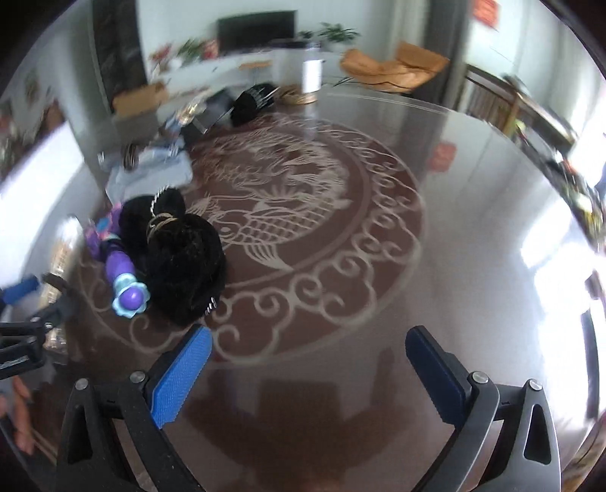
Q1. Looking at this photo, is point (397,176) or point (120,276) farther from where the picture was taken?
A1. Point (397,176), I'd say.

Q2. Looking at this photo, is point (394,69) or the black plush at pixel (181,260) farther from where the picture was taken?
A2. Point (394,69), I'd say.

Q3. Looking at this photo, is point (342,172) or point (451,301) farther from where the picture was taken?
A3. Point (342,172), I'd say.

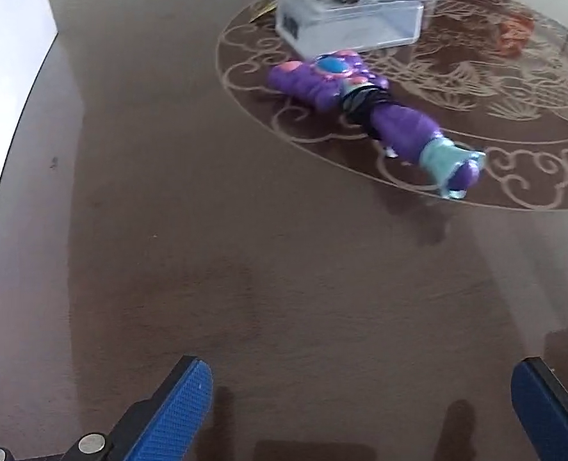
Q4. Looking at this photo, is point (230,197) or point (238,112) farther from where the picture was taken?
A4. Point (238,112), I'd say.

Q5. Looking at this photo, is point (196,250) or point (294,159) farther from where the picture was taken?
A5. Point (294,159), I'd say.

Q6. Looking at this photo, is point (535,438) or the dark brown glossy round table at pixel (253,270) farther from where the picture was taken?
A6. The dark brown glossy round table at pixel (253,270), I'd say.

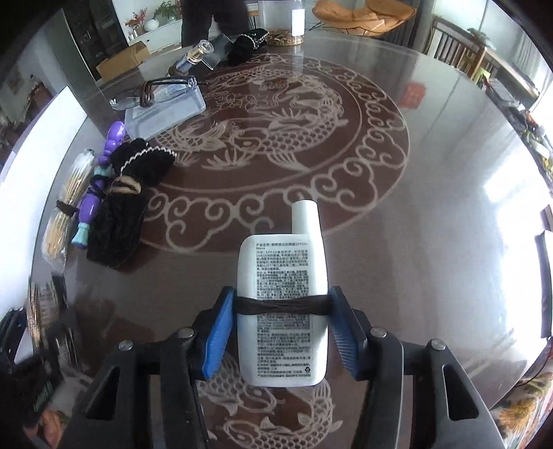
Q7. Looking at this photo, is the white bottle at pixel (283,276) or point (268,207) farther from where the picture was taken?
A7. Point (268,207), I'd say.

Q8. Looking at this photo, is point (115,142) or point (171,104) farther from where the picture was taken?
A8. Point (171,104), I'd say.

